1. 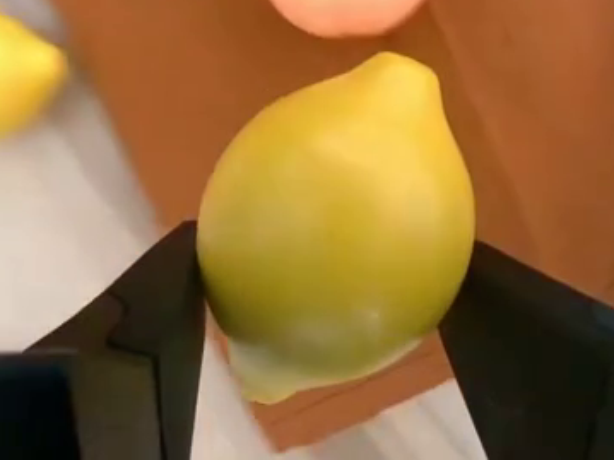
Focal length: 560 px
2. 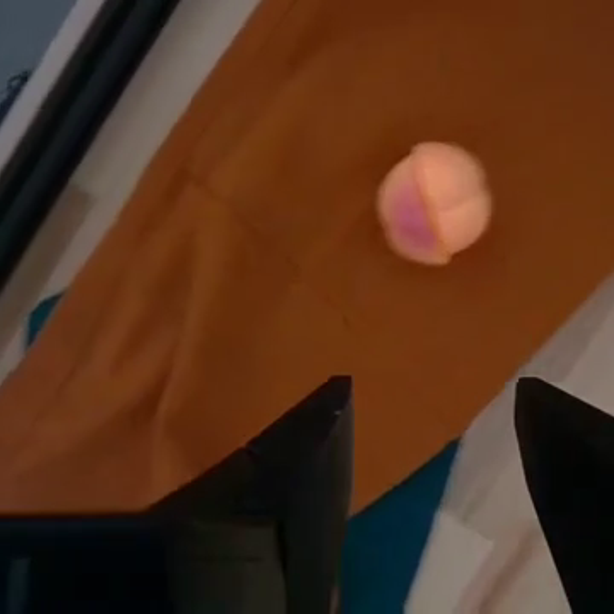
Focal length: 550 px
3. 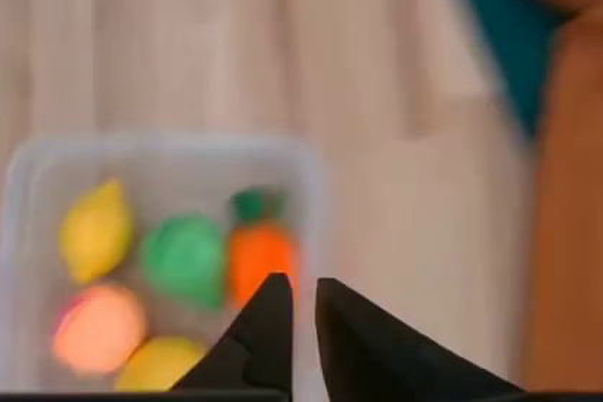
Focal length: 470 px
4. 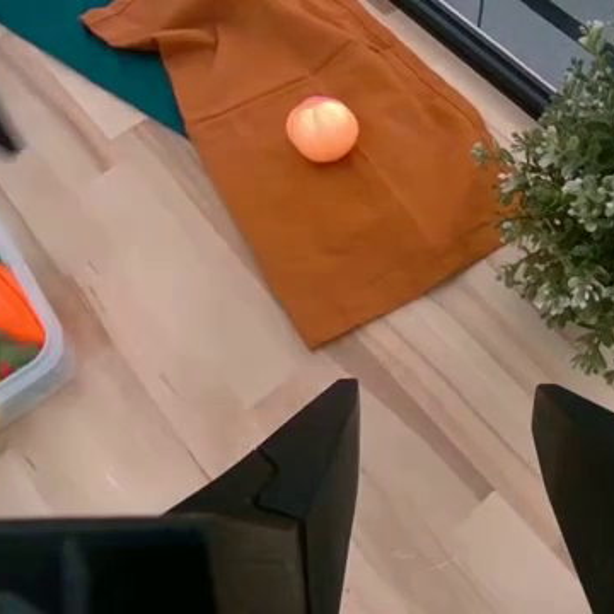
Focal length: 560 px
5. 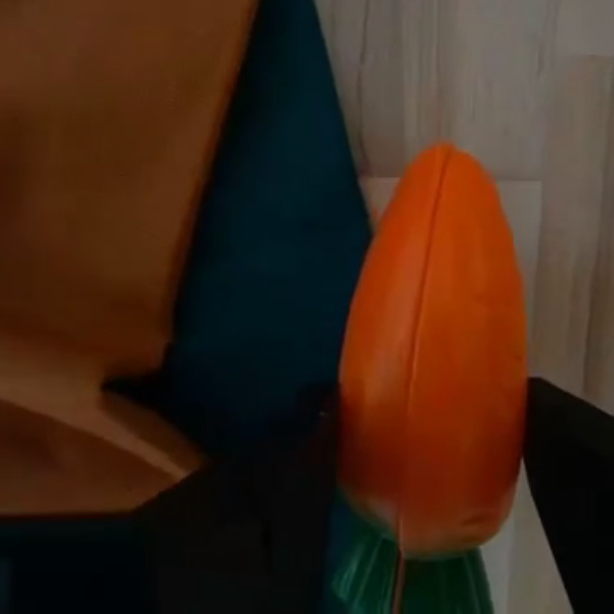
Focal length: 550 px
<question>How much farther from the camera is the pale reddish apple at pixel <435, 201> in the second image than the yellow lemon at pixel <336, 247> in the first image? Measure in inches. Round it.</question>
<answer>7</answer>
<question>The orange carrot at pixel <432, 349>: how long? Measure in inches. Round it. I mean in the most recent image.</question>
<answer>3</answer>
